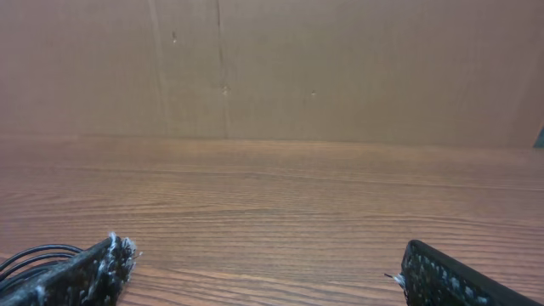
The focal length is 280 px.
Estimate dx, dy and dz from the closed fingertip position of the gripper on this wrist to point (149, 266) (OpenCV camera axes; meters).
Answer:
(-0.140, 0.099, 0.224)

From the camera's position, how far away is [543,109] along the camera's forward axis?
1.815ft

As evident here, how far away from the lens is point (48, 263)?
0.320 metres

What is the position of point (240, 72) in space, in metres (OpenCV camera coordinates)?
(-0.063, -0.169, 0.590)

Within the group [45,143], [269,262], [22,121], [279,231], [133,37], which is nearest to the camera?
[269,262]

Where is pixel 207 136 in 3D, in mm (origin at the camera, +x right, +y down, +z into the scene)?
(-148, -37, 663)

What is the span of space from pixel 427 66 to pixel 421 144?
0.168 m

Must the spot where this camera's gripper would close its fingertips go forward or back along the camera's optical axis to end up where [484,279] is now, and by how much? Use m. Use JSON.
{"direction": "back", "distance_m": 0.027}

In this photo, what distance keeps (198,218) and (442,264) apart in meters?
0.358

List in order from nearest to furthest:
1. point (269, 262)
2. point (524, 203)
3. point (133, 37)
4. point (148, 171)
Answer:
point (269, 262) < point (524, 203) < point (148, 171) < point (133, 37)

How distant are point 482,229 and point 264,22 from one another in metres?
0.497

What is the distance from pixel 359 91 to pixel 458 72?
0.192 metres

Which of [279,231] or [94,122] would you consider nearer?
[279,231]

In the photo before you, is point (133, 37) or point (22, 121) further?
point (22, 121)

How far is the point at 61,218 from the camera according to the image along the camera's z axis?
40.0 cm

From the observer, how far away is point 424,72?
55.0cm

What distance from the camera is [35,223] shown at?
39.1cm

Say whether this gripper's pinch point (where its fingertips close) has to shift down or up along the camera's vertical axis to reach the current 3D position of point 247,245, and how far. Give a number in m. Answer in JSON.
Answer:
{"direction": "down", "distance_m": 0.083}

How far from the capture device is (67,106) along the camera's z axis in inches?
26.31

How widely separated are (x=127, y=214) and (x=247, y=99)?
33.6 cm

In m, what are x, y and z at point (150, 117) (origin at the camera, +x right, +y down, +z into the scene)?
(-0.284, -0.082, 0.658)

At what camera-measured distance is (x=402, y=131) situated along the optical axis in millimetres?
607

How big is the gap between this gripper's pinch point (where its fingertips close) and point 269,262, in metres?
0.245

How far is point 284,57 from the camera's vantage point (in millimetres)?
567

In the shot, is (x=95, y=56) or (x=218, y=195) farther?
(x=95, y=56)

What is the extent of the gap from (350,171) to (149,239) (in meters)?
0.350

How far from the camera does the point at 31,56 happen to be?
623 millimetres
